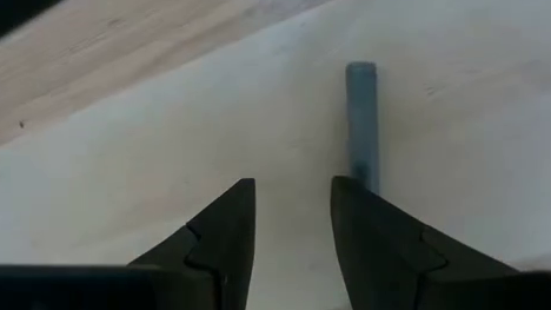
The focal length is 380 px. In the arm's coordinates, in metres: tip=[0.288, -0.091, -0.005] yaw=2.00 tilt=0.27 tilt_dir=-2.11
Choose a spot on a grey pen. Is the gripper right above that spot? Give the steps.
Grey pen: pixel (363, 126)
Spot straight below the gripper: (297, 189)
Gap right in the image ≈ 0.018 m
Gap up in the image ≈ 0.019 m
Image right, in the arm's axes = (cos(yaw), sin(yaw)) = (cos(2.00), sin(2.00)) = (-0.416, 0.909)
Image up, in the arm's axes = (-sin(yaw), cos(yaw)) = (-0.909, -0.416)
Move = gap right · image right + gap up · image up = 0.018 · (-0.416, 0.909) + 0.019 · (-0.909, -0.416) = (-0.025, 0.008) m
New position = tip + move = (0.288, -0.091) + (-0.025, 0.008) = (0.263, -0.083) m
Distance to move = √((-0.025)² + 0.008²) = 0.026 m
Lined up (within 0.02 m)? 0.026 ≥ 0.02, so no
